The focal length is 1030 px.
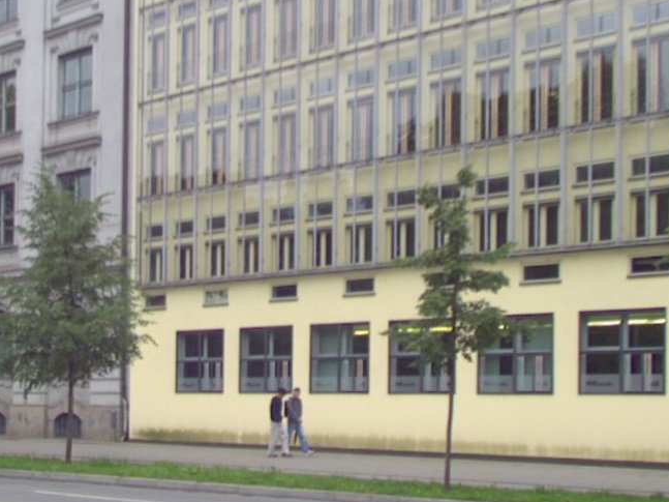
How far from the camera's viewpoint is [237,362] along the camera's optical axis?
30.8m

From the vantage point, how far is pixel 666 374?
2458 cm

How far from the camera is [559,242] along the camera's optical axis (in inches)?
1022

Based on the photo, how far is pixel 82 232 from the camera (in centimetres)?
2420

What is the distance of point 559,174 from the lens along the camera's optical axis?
2628 centimetres

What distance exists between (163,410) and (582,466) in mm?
13940

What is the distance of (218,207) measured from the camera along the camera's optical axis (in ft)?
104

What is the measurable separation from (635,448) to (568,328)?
308 centimetres

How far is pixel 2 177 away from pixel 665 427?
969 inches

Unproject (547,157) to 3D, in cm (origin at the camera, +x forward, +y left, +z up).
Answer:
(2665, -497, 208)

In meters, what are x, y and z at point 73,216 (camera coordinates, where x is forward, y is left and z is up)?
(23.66, 6.03, 0.83)

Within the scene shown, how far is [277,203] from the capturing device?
3036 centimetres

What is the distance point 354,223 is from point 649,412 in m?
8.93

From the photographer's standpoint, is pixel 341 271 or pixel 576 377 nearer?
pixel 576 377

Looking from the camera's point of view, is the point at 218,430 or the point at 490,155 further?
the point at 218,430

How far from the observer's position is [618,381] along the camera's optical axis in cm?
2508

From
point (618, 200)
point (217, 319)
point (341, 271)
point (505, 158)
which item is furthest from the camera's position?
point (217, 319)

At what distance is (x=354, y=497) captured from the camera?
16.5 metres

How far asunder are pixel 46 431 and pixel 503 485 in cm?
2163

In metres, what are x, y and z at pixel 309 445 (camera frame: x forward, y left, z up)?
(29.09, 0.69, -5.32)

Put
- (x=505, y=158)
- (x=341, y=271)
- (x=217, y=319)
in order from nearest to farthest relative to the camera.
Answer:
1. (x=505, y=158)
2. (x=341, y=271)
3. (x=217, y=319)

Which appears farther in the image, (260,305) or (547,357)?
(260,305)

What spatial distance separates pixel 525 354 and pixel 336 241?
1048 centimetres
